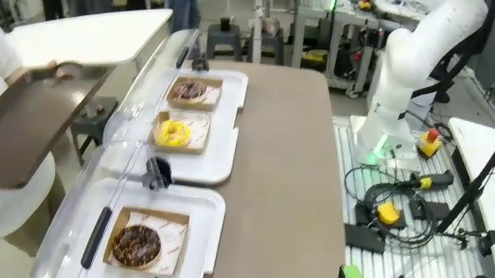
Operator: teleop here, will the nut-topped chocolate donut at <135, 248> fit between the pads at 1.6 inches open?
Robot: No
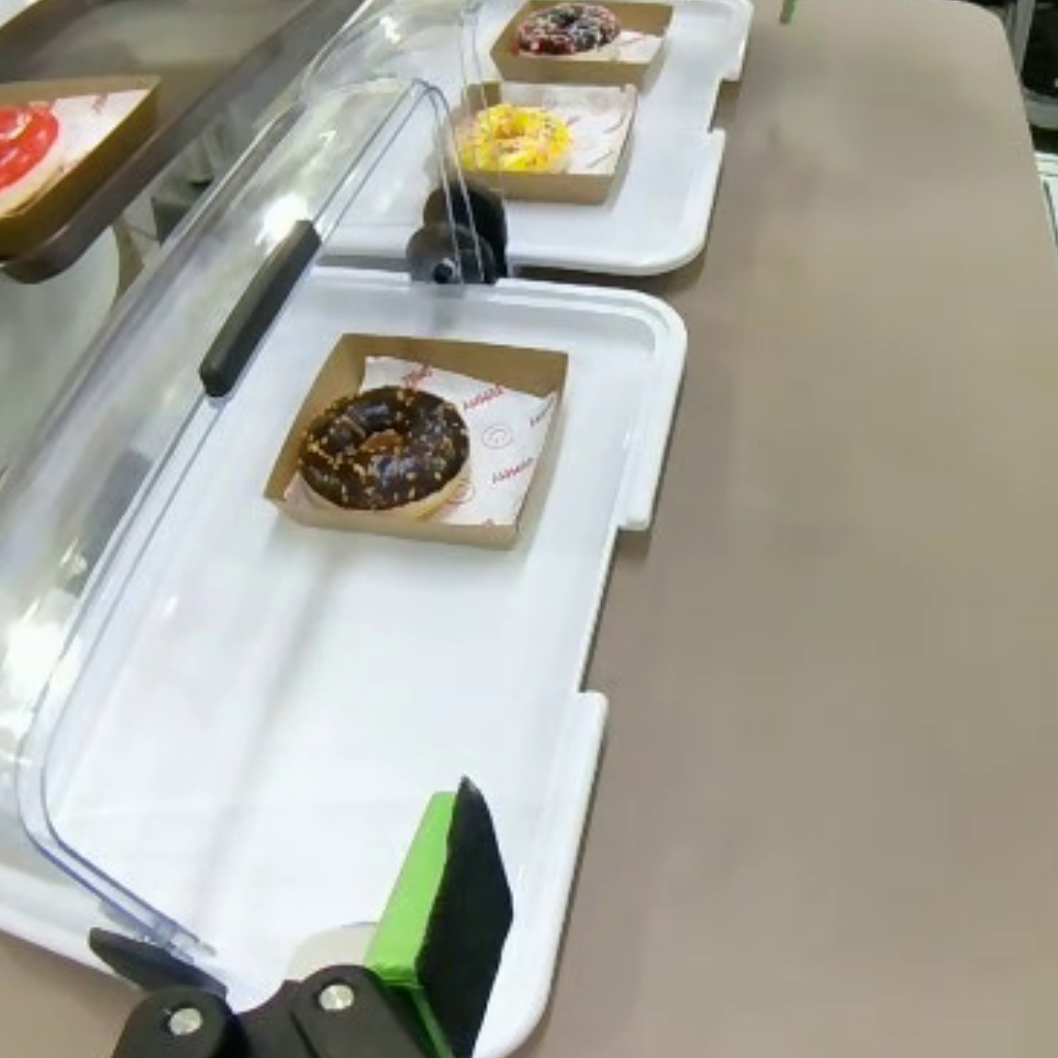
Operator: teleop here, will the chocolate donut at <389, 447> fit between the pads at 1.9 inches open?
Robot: No
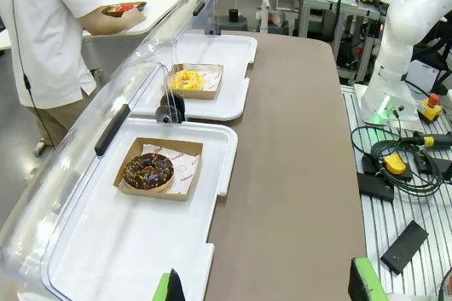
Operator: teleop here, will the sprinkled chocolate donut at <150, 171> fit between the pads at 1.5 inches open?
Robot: No
